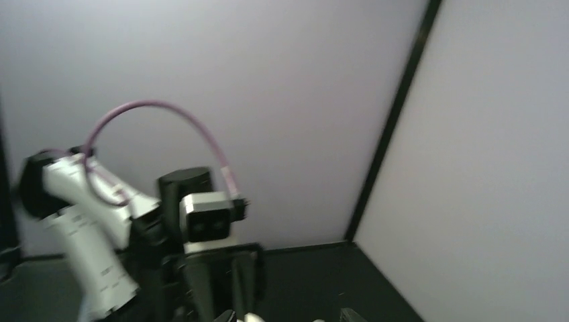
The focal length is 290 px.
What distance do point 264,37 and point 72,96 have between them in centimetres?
44.7

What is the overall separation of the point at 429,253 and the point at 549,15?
61.3cm

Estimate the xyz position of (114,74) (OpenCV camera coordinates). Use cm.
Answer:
(-36.2, -19.1, 62.5)

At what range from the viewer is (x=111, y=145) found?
680mm

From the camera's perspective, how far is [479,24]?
70.9 centimetres

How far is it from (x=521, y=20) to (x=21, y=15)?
1011 millimetres

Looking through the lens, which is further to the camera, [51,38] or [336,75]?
[336,75]

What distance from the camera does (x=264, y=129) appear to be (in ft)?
2.669

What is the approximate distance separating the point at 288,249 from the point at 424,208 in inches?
17.34

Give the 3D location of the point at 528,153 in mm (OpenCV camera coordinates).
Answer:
(524, -19, 608)

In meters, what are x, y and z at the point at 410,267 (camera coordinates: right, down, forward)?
(0.392, 0.320, 0.871)

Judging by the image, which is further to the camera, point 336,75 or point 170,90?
point 336,75

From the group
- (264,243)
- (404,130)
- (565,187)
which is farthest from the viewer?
(264,243)

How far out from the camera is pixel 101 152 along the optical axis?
2.223ft

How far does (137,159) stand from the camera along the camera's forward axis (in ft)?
2.350

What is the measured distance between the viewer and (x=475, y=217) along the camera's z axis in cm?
70.4

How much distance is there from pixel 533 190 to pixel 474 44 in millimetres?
375

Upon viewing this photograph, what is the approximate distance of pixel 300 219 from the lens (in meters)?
1.005

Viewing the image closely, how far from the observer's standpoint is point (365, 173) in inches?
40.58

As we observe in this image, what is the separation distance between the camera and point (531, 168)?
604 mm

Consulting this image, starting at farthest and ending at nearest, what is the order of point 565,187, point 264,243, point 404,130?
1. point 264,243
2. point 404,130
3. point 565,187

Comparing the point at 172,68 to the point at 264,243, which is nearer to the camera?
the point at 172,68

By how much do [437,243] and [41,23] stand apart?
104.2cm
